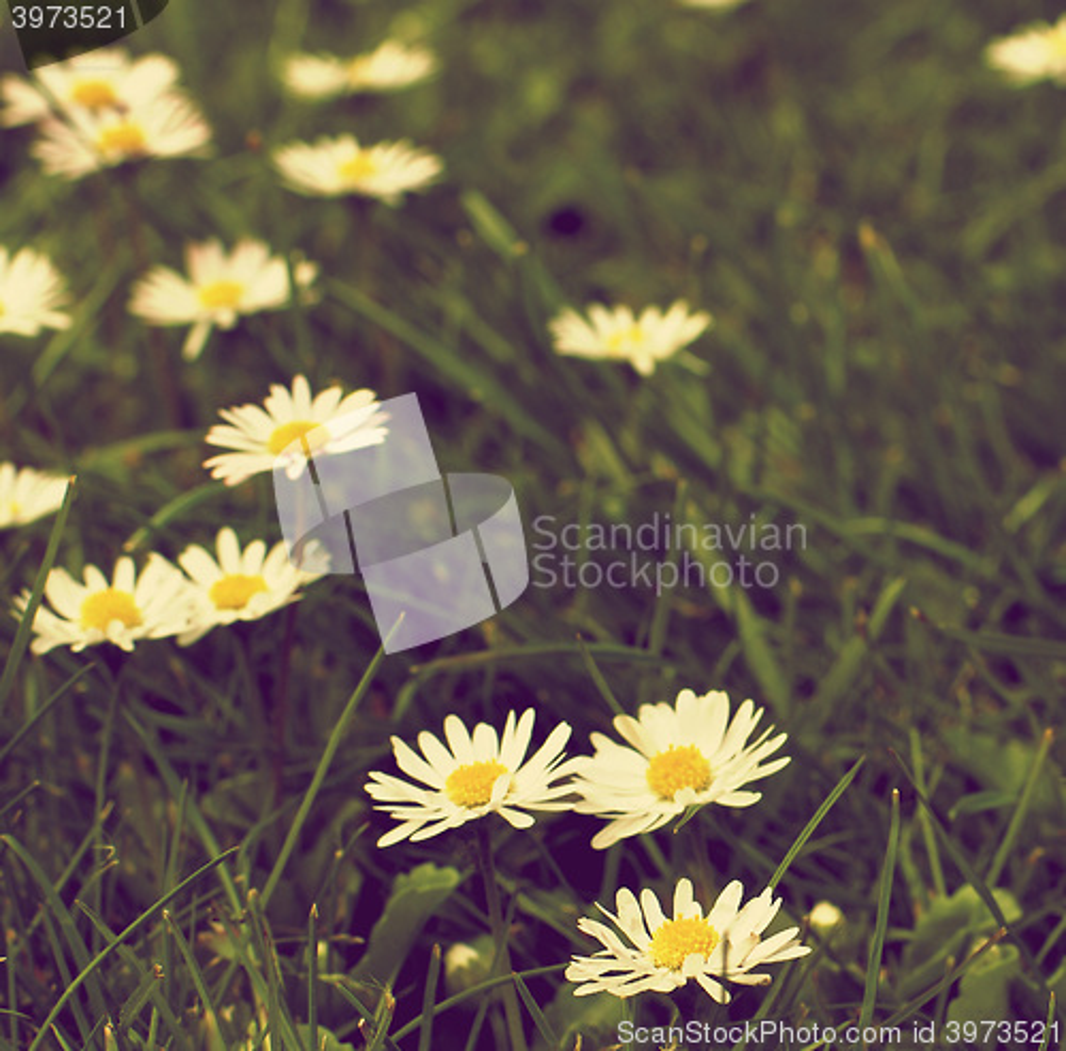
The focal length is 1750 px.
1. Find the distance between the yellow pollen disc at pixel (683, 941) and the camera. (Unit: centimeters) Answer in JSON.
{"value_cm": 18.3}
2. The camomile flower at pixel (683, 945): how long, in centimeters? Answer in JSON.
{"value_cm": 2.4}
